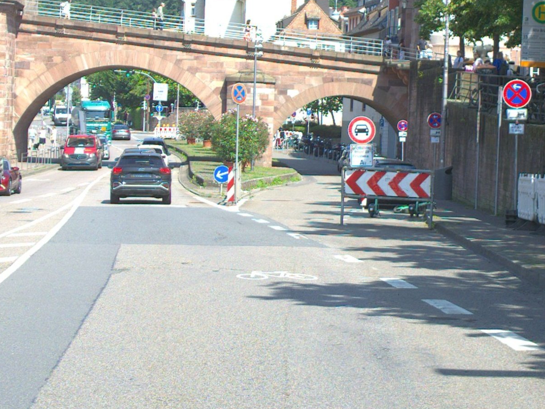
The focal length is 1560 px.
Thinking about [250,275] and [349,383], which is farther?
[250,275]

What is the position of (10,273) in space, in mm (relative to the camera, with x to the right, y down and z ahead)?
(-3051, 795, 18107)

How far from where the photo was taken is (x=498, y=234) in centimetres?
2579

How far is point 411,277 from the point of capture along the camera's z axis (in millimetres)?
18389

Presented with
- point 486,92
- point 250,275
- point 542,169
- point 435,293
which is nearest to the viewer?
point 435,293

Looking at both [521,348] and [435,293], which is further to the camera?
[435,293]

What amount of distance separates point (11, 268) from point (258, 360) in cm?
833

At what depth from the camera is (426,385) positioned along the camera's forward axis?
997 cm

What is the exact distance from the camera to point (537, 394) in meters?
9.76

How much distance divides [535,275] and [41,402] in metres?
11.2

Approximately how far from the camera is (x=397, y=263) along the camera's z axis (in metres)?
20.8

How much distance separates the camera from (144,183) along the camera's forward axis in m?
44.4

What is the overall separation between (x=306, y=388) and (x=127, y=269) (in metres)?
9.54

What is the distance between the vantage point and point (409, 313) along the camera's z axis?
1443 centimetres

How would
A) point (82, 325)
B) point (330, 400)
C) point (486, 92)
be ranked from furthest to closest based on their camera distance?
1. point (486, 92)
2. point (82, 325)
3. point (330, 400)

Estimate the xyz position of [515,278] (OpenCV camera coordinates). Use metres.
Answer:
(2.90, 0.88, 18.75)

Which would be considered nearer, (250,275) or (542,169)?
(250,275)

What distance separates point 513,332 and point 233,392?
12.9 feet

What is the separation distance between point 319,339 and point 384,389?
2.42 meters

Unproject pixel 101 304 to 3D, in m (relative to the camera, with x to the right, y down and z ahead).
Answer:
(-1.63, 0.95, 14.91)

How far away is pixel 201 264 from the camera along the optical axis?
1995 cm

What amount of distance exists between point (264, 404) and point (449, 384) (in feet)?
4.86

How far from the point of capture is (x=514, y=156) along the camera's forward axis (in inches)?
1513
